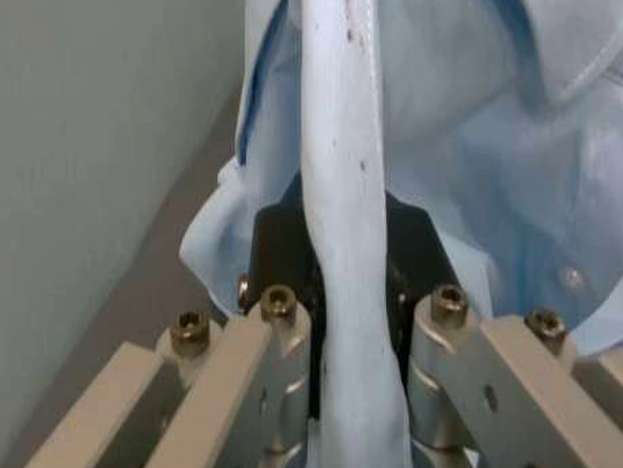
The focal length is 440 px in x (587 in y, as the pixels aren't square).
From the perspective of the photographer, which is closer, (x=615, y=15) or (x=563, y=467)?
(x=563, y=467)

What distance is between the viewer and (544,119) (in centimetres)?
15.1

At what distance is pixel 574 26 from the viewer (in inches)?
5.29

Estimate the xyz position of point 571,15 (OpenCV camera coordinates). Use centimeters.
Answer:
(7.8, -4.9, 13.3)

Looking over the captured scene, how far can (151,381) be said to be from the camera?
7.7 cm

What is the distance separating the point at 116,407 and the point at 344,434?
0.164 feet

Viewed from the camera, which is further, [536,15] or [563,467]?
[536,15]

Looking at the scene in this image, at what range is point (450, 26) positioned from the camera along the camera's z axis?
0.439 ft

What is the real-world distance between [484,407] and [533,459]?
0.012 metres

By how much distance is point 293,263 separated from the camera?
10.7 cm

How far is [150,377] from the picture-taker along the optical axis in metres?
0.077

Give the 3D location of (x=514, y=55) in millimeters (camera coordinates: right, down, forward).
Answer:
(65, -43, 142)

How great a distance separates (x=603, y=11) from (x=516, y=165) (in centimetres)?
4.3

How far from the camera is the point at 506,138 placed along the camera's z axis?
0.155 metres

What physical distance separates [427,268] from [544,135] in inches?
3.00

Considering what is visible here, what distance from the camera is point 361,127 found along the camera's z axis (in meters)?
0.106

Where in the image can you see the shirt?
[342,150]
